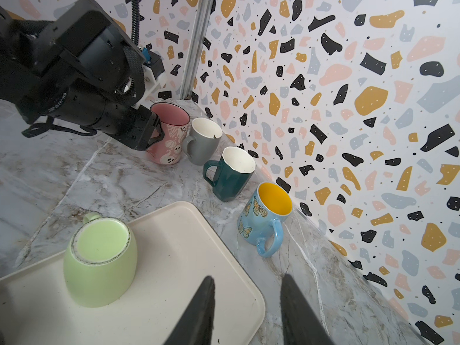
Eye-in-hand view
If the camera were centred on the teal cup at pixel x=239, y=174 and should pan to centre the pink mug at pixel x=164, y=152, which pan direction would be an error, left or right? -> Right.
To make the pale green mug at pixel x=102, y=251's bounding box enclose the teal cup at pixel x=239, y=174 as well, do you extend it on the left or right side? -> Right.
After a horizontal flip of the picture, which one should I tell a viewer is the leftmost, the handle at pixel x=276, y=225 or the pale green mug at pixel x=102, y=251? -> The handle.
